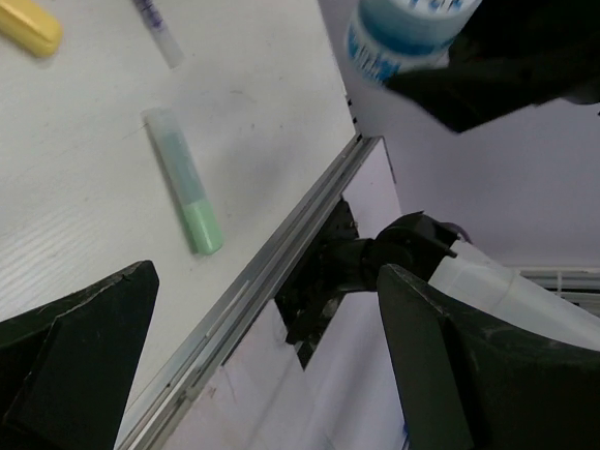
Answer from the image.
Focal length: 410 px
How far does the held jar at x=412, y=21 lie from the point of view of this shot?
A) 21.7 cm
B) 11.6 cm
A)
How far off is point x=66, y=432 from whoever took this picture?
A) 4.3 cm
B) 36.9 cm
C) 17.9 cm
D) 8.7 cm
D)
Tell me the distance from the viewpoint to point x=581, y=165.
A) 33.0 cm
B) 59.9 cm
B)
